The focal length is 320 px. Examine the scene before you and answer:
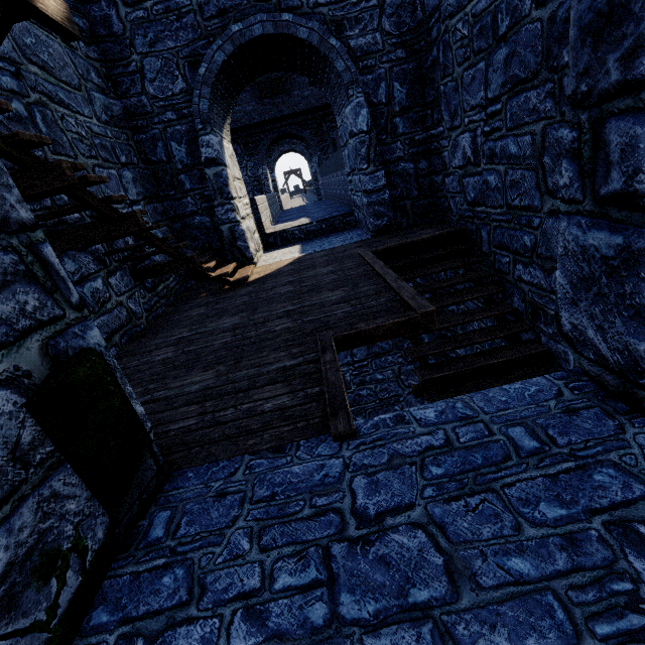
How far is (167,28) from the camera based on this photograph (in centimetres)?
590

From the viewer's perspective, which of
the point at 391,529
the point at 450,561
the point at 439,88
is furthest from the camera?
the point at 439,88

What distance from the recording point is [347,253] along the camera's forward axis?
21.8 ft

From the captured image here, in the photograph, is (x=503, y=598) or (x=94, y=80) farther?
(x=94, y=80)

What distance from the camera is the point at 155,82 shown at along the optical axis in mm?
6191

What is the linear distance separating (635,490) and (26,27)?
758cm

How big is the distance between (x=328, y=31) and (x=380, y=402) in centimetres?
871

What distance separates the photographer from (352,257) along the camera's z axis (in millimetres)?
6227

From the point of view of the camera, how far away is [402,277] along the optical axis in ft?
18.7

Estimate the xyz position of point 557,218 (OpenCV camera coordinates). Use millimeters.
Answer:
(2919, -1294, 4000)

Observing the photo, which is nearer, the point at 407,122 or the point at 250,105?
the point at 407,122

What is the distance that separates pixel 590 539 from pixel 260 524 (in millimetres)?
1408

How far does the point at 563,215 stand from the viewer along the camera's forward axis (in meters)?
1.85

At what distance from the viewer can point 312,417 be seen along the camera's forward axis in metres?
2.26

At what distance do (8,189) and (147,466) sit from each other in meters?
1.61

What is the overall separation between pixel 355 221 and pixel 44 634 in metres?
9.39

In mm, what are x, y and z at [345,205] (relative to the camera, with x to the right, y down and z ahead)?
(770, -3985, 10945)

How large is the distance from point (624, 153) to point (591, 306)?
30.7 inches

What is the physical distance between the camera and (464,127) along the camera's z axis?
5551 mm

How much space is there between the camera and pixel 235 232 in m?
7.11

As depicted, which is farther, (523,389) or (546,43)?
(546,43)

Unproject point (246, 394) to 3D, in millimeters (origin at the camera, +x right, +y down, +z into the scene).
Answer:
(-640, 606, 2711)

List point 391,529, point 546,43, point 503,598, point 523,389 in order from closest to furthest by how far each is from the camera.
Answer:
1. point 503,598
2. point 391,529
3. point 523,389
4. point 546,43
